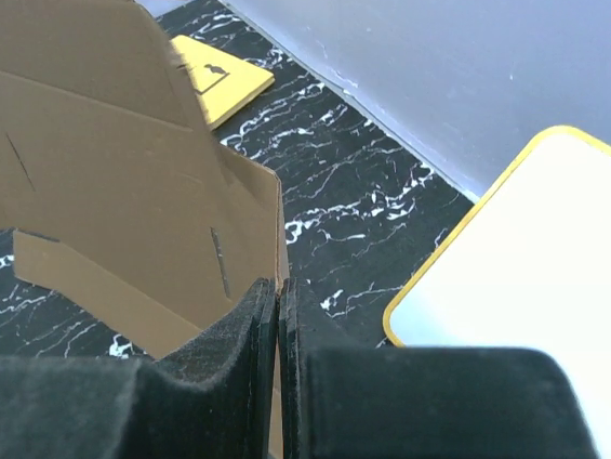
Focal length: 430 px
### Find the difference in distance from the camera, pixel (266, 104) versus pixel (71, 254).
19.8 centimetres

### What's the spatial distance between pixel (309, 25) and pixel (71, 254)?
43.9 centimetres

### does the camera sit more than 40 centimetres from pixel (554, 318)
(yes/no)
no

